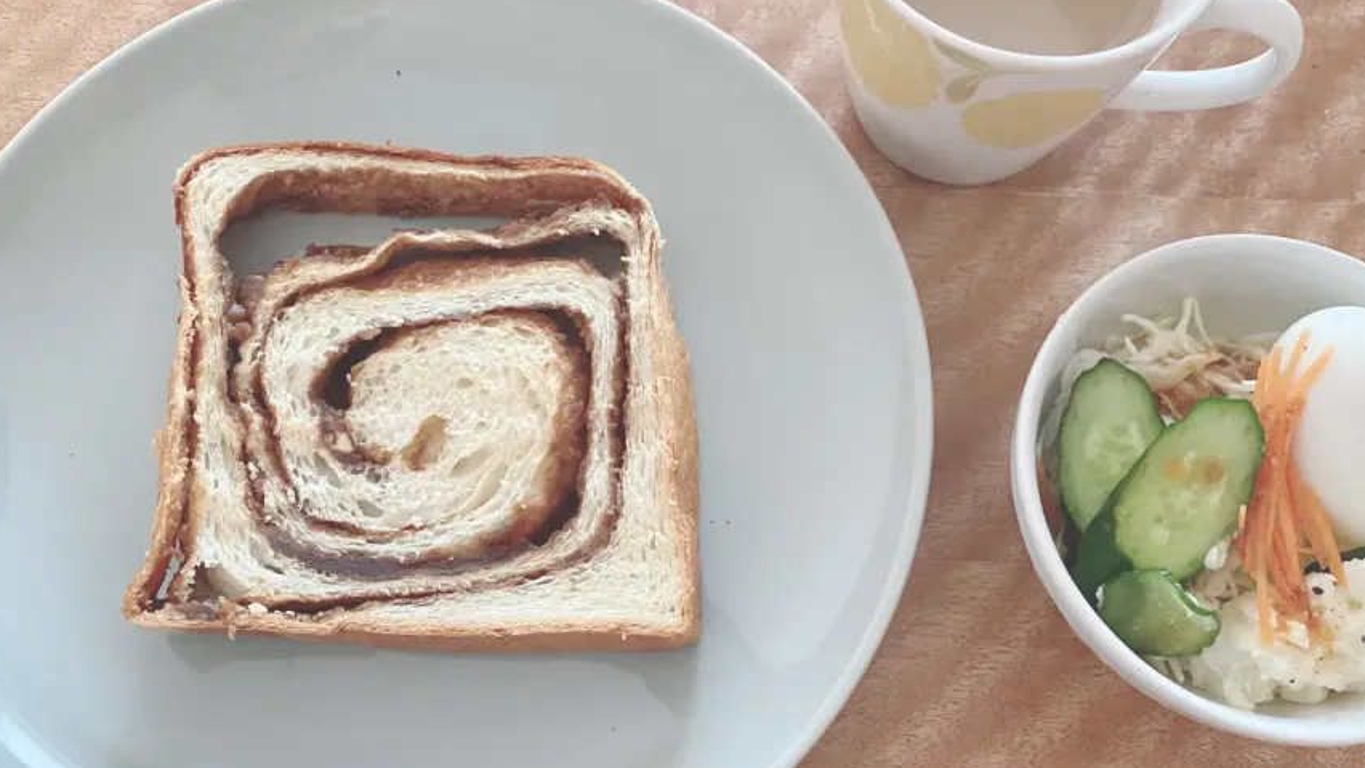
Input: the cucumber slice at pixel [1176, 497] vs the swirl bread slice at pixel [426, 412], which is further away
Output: the swirl bread slice
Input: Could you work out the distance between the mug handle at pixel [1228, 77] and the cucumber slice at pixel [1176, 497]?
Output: about 10.7 cm
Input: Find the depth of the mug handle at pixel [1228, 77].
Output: about 41.5 cm
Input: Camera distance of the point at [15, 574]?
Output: about 40.4 cm
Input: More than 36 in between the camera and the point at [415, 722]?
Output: nope
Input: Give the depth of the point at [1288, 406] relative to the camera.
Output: about 37.7 cm
